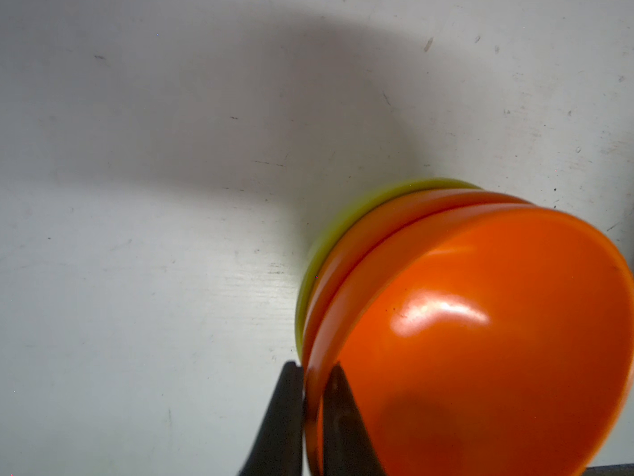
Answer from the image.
To be in line with the top orange bowl @ column 495, row 340, the fingertips should slide 76 mm to the right.
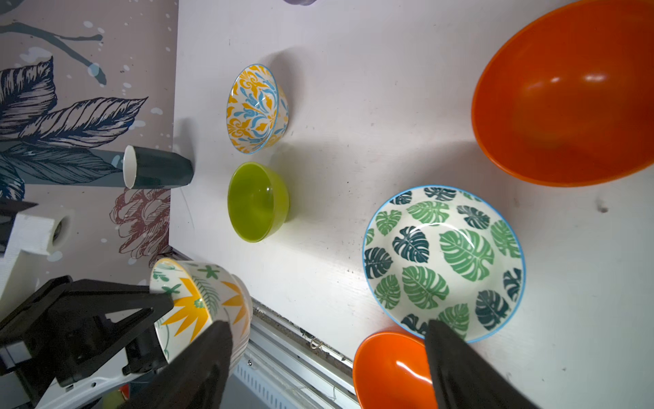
To be in line with the green leaf-print bowl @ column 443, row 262, the fingertips should slide 112 mm to the right.
